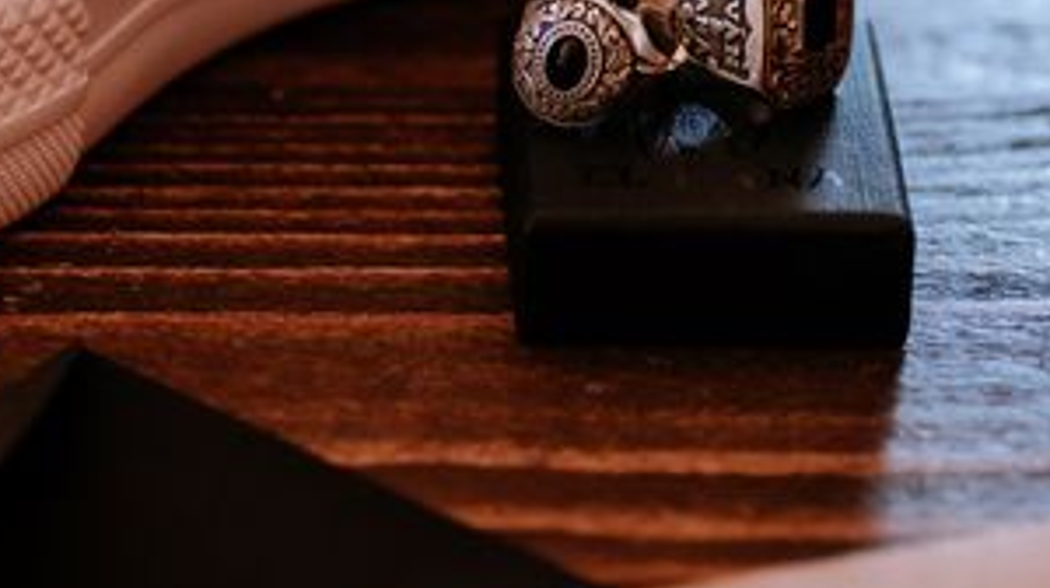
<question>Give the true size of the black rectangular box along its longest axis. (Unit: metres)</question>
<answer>0.048</answer>
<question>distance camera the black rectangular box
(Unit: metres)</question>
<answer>0.463</answer>
